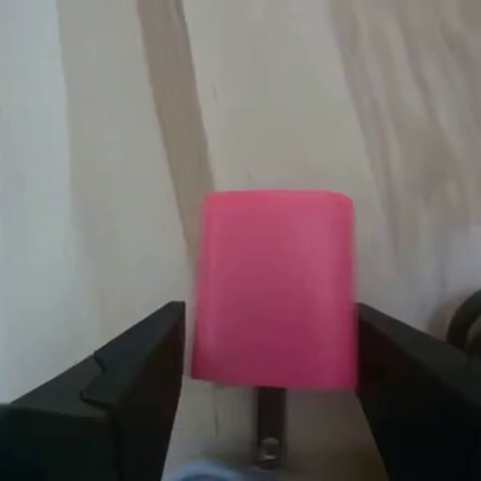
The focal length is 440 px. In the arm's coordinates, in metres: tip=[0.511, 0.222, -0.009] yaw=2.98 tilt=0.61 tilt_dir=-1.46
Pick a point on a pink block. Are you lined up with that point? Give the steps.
Pink block: pixel (274, 289)
Where the gripper would land if lowered vertically: (268, 317)
Offset right in the picture ≈ 0.003 m
Offset up in the picture ≈ 0.005 m
Picture right, in the arm's axes = (cos(yaw), sin(yaw)) = (cos(2.98), sin(2.98)) = (-0.987, 0.161)
Picture up, in the arm's axes = (-sin(yaw), cos(yaw)) = (-0.161, -0.987)
Move = offset right · picture right + offset up · picture up = 0.003 · (-0.987, 0.161) + 0.005 · (-0.161, -0.987) = (-0.004, -0.004) m
New position = tip + move = (0.511, 0.222) + (-0.004, -0.004) = (0.507, 0.218) m
Distance to move = √((-0.004)² + (-0.004)²) = 0.006 m
Lined up (within 0.02 m)? 0.006 < 0.02, so yes
